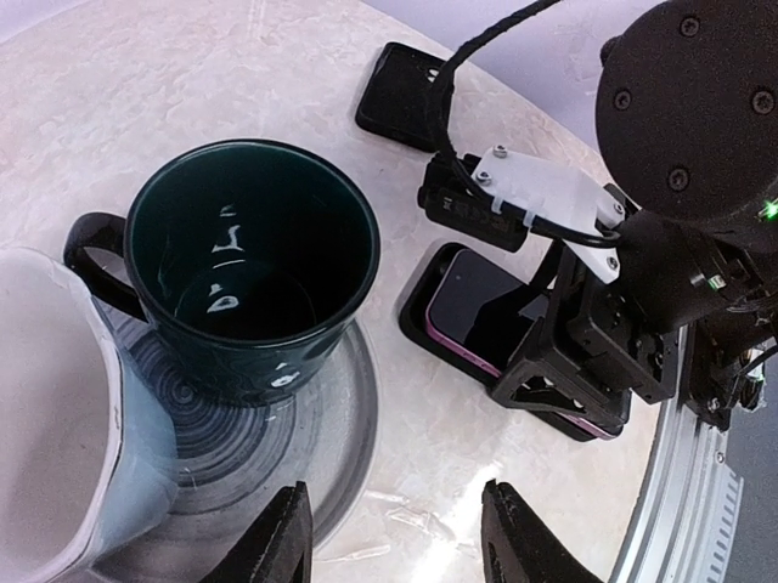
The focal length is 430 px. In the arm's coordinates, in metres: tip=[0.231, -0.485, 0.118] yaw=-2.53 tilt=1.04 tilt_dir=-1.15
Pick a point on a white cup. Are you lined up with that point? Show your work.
White cup: pixel (88, 440)
Going straight down, the gripper lands at: (327, 515)
Error right in the image ≈ -0.112 m
Error up in the image ≈ 0.018 m
Image right, in the arm's axes = (cos(yaw), sin(yaw)) = (cos(-2.53), sin(-2.53)) = (-0.819, -0.574)
Image up, in the arm's axes = (-sin(yaw), cos(yaw)) = (0.574, -0.819)
Move = error right × image right + error up × image up = -0.112 × (-0.819, -0.574) + 0.018 × (0.574, -0.819) = (0.102, 0.050) m
Target = tip + move = (0.231, -0.485) + (0.102, 0.050) = (0.333, -0.435) m
Distance to move = √(0.102² + 0.050²) = 0.114 m
Lined up (within 0.02 m)? 0.114 ≥ 0.02, so no
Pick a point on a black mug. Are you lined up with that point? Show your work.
Black mug: pixel (247, 243)
Going straight down, the gripper lands at: (327, 515)
Error right in the image ≈ -0.050 m
Error up in the image ≈ 0.120 m
Image right, in the arm's axes = (cos(yaw), sin(yaw)) = (cos(-2.53), sin(-2.53)) = (-0.819, -0.574)
Image up, in the arm's axes = (-sin(yaw), cos(yaw)) = (0.574, -0.819)
Move = error right × image right + error up × image up = -0.050 × (-0.819, -0.574) + 0.120 × (0.574, -0.819) = (0.110, -0.070) m
Target = tip + move = (0.231, -0.485) + (0.110, -0.070) = (0.341, -0.555) m
Distance to move = √(0.110² + (-0.070)²) = 0.130 m
Lined up (within 0.02 m)? 0.130 ≥ 0.02, so no
